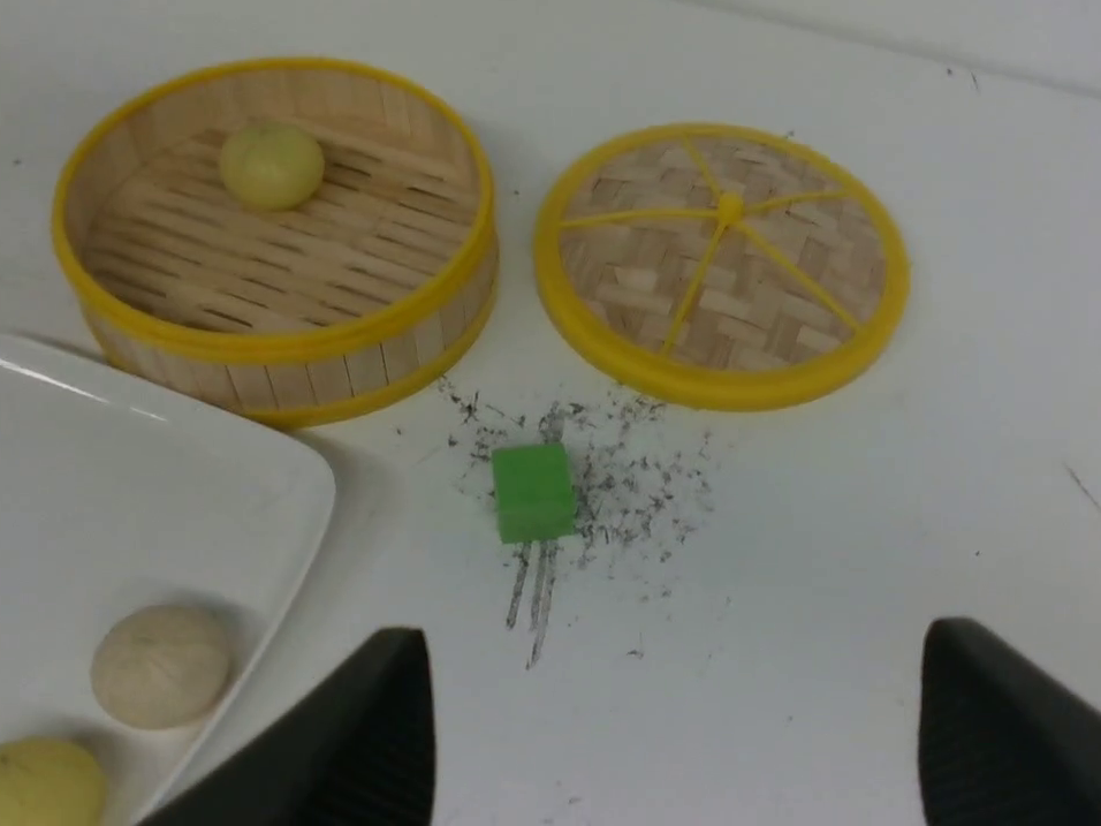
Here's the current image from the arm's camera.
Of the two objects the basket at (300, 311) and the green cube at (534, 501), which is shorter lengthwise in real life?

The green cube.

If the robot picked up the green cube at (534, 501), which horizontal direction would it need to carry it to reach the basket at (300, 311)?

Left.

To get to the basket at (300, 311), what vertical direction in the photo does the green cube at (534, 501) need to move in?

Up.

